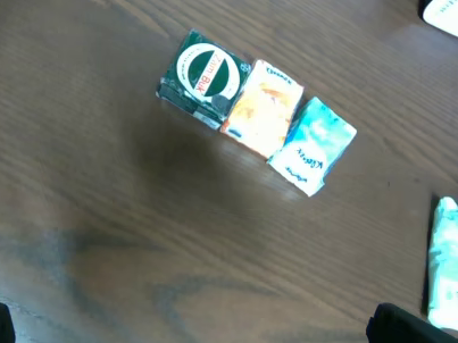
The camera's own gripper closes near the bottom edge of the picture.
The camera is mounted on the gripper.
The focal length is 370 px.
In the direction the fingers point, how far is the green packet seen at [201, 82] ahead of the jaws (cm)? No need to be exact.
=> Approximately 24 cm
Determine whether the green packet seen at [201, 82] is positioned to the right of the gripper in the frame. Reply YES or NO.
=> YES
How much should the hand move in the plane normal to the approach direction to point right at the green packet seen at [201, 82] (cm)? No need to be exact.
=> Right: 1 cm / up: 2 cm
